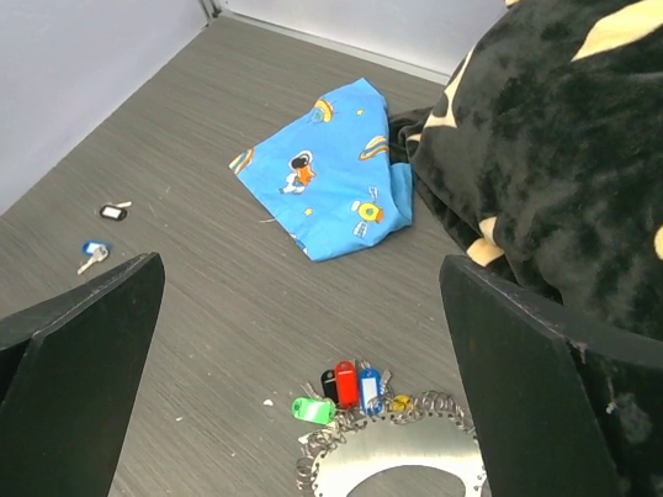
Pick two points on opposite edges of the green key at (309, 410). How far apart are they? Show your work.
Real size ≈ 4.7 cm
Edge pixels: (291, 408), (334, 413)
Size in pixels = √((334 - 291)² + (413 - 408)²) = 43 px
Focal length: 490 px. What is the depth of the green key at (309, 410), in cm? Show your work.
Distance from the camera = focal length × real size / size in pixels = 490 × 4.7 / 43 = 53.6 cm
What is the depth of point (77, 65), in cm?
87.0
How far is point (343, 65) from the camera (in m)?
0.818
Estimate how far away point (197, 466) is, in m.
0.516
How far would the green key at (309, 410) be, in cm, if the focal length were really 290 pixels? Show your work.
Distance from the camera = focal length × real size / size in pixels = 290 × 4.7 / 43 = 31.7 cm
